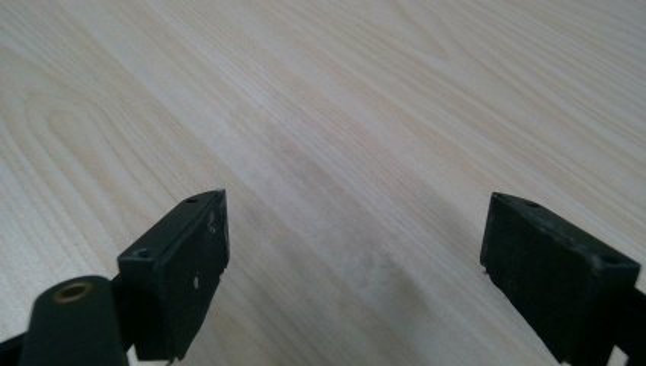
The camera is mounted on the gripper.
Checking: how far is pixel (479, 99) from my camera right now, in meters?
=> 0.167 meters
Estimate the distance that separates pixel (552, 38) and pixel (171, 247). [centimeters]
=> 23.8 centimeters
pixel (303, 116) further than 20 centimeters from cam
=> no
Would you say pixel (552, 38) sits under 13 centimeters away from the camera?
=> no
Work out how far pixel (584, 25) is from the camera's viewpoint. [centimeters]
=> 21.0 centimeters
